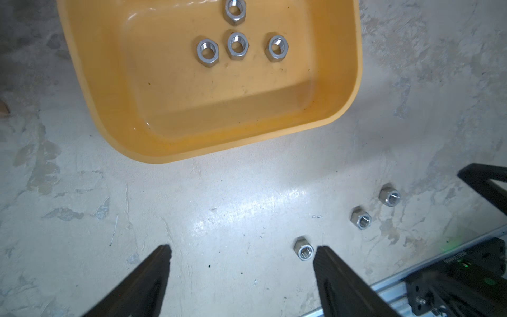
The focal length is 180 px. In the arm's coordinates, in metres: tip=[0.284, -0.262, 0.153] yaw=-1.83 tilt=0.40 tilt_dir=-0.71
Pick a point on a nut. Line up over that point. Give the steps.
Nut: pixel (361, 218)
Going straight down, the gripper lands at: (227, 184)
Offset right in the picture ≈ 0.201 m
Offset up in the picture ≈ -0.059 m
Picture right, in the arm's axes = (cos(yaw), sin(yaw)) = (cos(-1.83), sin(-1.83)) = (-0.256, -0.967)
Picture up, in the arm's axes = (-sin(yaw), cos(yaw)) = (0.967, -0.256)
Move = offset right * picture right + offset up * picture up = 0.201 * (-0.256, -0.967) + (-0.059) * (0.967, -0.256) = (-0.109, -0.179) m
New position = tip + move = (0.284, -0.262) + (-0.109, -0.179) = (0.175, -0.441) m
Length of the move = sqrt((-0.109)^2 + (-0.179)^2) = 0.210 m
Lined up before the move (within 0.02 m)? 0.210 >= 0.02, so no
